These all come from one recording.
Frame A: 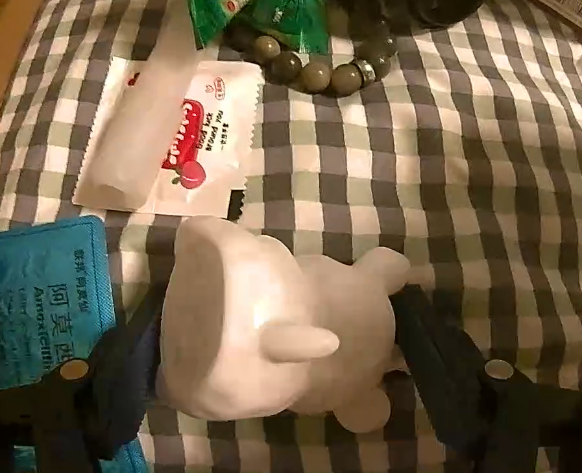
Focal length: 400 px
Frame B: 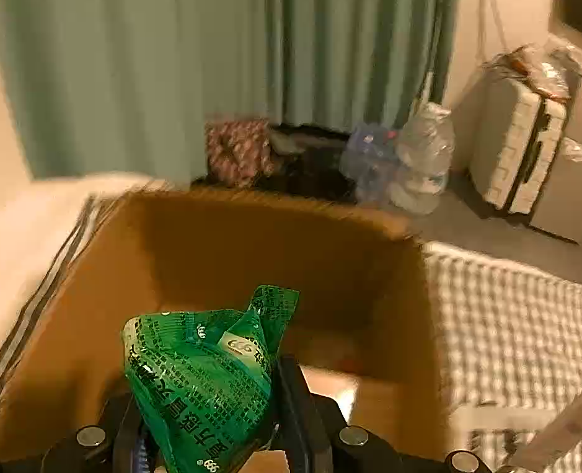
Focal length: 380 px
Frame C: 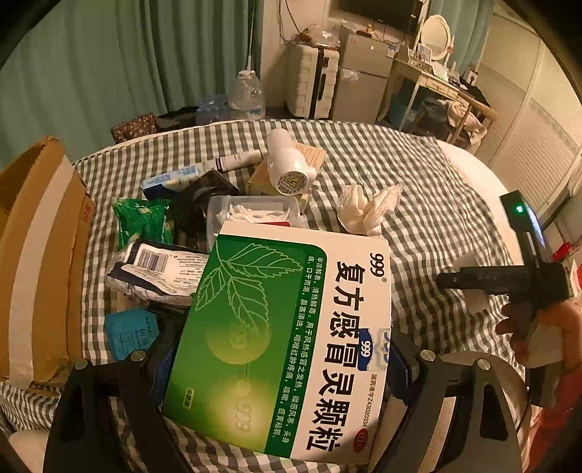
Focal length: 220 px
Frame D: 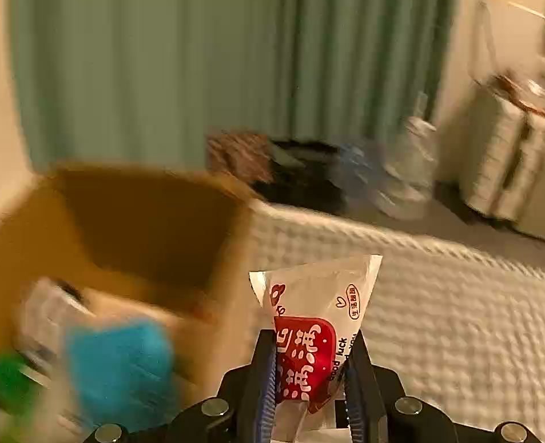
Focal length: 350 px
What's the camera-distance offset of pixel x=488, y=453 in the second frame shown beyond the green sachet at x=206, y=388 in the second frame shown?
197 mm
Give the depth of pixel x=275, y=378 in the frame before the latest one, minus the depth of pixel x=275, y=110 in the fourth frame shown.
-1915 mm
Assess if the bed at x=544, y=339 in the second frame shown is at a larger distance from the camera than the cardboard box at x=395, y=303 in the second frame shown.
yes
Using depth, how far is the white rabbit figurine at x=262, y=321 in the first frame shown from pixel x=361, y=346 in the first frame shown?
26 mm
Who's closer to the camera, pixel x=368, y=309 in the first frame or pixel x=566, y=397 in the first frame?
pixel x=566, y=397 in the first frame
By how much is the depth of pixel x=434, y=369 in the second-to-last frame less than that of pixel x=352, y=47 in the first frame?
81 mm
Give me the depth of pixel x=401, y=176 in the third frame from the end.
1557 mm
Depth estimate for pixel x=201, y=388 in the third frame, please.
64 mm
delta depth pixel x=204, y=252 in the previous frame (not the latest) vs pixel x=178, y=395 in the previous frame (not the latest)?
163 mm
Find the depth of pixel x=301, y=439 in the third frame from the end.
76 mm
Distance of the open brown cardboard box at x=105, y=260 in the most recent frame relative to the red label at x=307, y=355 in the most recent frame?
340 mm
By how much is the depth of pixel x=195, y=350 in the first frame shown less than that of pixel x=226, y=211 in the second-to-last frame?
137 mm
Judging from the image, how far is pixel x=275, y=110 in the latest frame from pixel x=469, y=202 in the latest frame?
1186 mm
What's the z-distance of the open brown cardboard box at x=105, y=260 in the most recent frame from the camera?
375 mm
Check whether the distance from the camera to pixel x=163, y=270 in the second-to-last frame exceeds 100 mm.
yes
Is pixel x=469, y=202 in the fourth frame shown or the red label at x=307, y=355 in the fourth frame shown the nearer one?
the red label at x=307, y=355 in the fourth frame shown
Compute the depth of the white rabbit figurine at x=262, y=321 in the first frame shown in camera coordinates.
81 mm
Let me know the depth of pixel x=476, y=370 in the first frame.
71 mm
